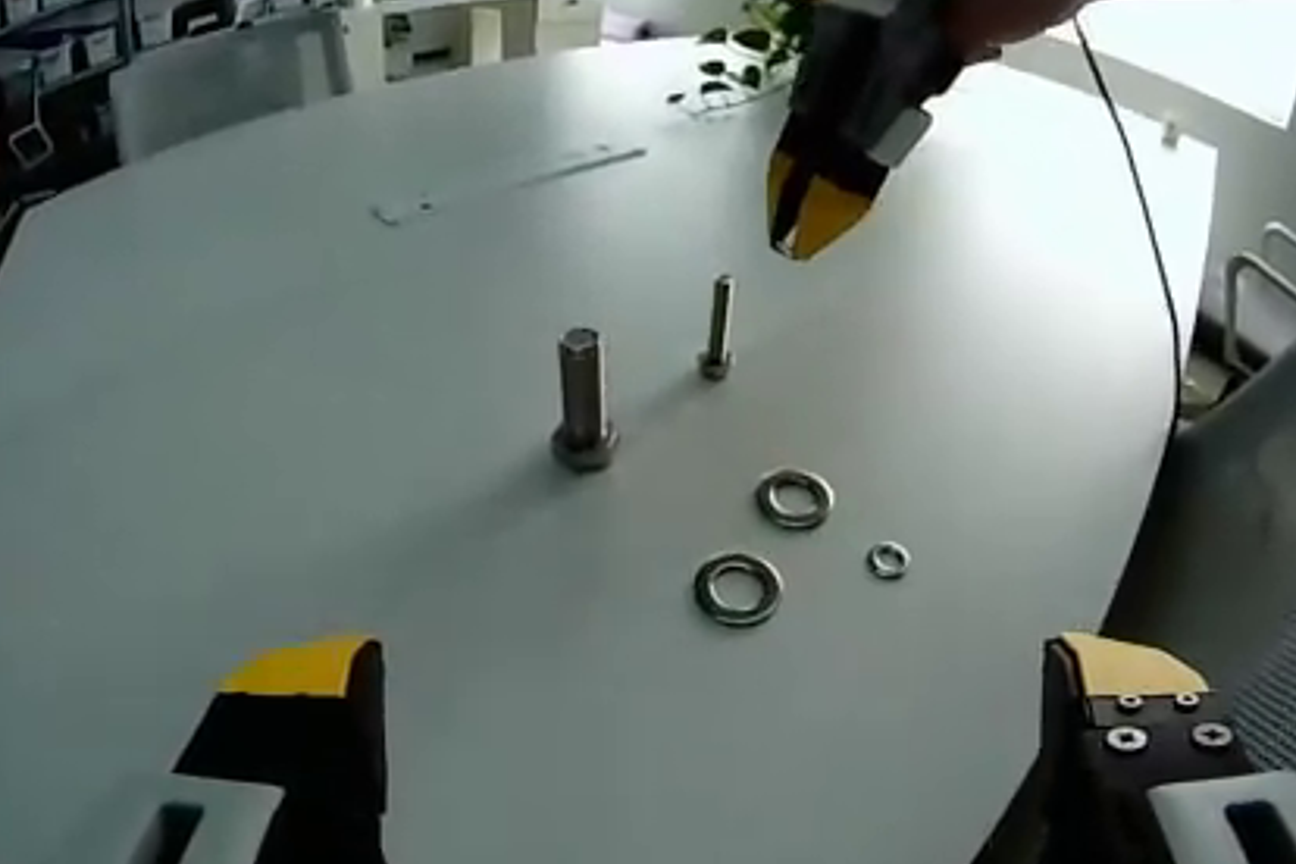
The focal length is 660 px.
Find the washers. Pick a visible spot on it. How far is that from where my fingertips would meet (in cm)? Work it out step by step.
Where the fingertips would meet: pixel (709, 671), depth ~ 11.6 cm
Washers: pixel (737, 590), depth ~ 26.0 cm
Forward = object depth - fingertip depth = 26.0 - 11.6 = 14.4 cm
Right of the fingertips ~ 1.6 cm
Down from the fingertips ~ 3.5 cm
Total distance = sqrt(forward**2 + right**2 + down**2) = sqrt(14.4**2 + 1.6**2 + 3.5**2) = 14.9 cm
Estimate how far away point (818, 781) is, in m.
0.192
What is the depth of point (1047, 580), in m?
0.264
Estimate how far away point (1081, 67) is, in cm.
225.6
